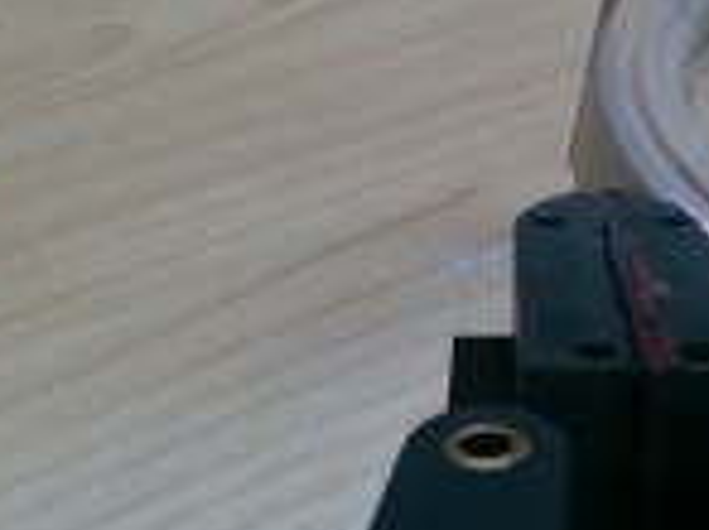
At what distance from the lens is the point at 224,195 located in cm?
23.1

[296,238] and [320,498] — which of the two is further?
[296,238]

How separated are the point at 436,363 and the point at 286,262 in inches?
1.56

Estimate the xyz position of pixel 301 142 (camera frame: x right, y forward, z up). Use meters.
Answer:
(-0.011, 0.243, 0.028)

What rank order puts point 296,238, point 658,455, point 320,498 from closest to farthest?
point 658,455
point 320,498
point 296,238

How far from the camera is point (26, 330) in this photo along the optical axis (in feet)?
0.680

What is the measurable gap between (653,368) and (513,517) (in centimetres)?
1.9

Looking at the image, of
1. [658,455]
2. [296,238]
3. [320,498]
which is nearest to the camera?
[658,455]

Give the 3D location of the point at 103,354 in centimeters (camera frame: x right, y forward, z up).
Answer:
(-4.6, 20.3, -1.6)

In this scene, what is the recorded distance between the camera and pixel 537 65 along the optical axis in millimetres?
262

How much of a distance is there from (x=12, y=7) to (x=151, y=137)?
0.067 meters

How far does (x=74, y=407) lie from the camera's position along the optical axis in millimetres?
195

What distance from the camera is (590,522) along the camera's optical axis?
80mm

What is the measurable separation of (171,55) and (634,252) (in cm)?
19.1

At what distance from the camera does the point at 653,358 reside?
0.258 ft

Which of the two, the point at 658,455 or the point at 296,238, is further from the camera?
the point at 296,238

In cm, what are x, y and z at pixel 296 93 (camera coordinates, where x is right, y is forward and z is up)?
(-1.3, 25.5, 4.1)

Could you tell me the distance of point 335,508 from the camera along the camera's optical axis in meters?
0.179

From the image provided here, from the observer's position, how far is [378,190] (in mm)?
232

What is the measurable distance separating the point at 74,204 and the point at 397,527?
0.179 meters

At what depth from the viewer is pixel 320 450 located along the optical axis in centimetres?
18.7
